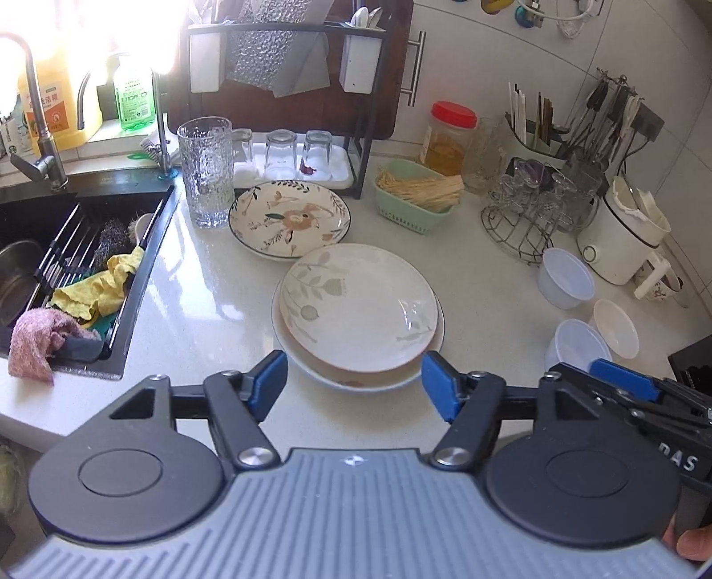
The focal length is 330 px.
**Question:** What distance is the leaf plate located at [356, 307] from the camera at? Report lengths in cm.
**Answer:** 39.1 centimetres

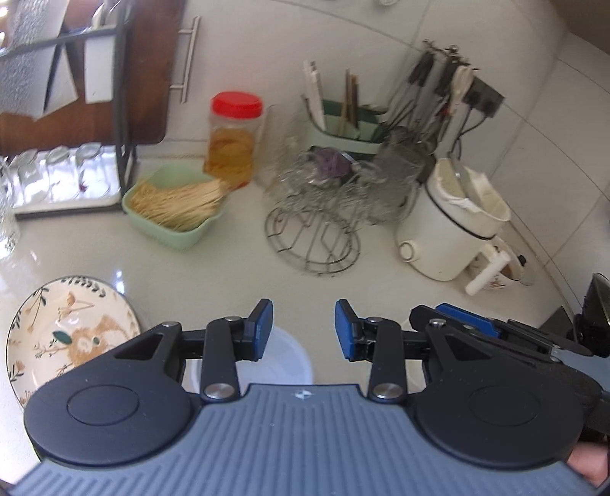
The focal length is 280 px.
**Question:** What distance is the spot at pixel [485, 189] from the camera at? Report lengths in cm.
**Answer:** 42.4 centimetres

